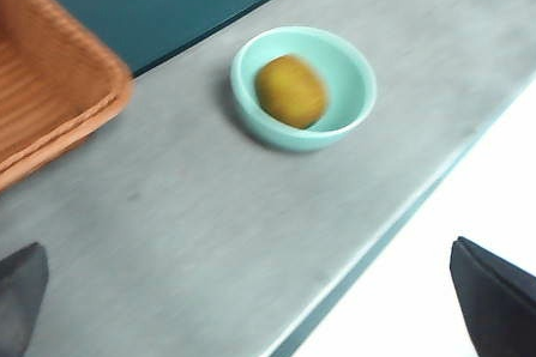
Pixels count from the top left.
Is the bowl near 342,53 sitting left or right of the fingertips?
right
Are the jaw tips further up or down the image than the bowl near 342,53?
down
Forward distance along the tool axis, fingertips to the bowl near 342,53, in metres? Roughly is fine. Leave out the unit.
0.38
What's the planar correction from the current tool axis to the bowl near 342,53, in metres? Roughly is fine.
right by 0.08 and down by 0.04
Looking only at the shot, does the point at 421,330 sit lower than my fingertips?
yes
